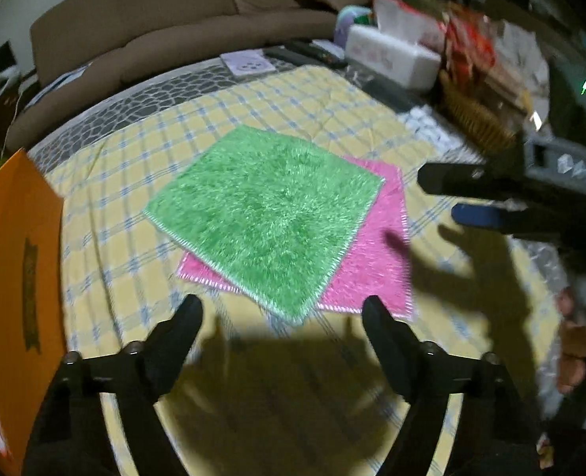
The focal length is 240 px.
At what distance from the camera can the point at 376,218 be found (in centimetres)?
19.6

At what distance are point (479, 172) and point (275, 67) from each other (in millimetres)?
414

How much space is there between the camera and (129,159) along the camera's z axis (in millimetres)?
231

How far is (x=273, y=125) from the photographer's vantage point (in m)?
0.264

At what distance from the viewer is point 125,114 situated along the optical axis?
0.964 ft

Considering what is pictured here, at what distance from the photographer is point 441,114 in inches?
12.53

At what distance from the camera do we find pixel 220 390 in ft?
0.419

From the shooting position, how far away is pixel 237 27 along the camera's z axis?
0.691m

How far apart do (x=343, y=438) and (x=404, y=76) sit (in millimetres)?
469

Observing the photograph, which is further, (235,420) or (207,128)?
(207,128)

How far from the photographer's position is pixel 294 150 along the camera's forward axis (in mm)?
222

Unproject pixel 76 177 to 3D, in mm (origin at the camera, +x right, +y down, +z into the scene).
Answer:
(-276, -77, 213)

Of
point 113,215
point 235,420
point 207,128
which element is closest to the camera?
point 235,420

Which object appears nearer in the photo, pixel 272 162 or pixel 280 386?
pixel 280 386

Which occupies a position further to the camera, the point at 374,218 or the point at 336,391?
the point at 374,218

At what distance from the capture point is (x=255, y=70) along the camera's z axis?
345 millimetres

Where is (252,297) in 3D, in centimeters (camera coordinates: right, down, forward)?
(-2.7, 3.9, 15.8)

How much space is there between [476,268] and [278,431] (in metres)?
0.211

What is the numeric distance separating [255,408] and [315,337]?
0.062 metres

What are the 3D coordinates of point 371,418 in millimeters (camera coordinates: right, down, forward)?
(53, 118, 121)

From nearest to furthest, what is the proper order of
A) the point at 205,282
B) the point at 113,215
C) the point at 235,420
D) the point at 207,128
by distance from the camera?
the point at 235,420, the point at 205,282, the point at 113,215, the point at 207,128

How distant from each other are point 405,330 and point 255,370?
9.8cm
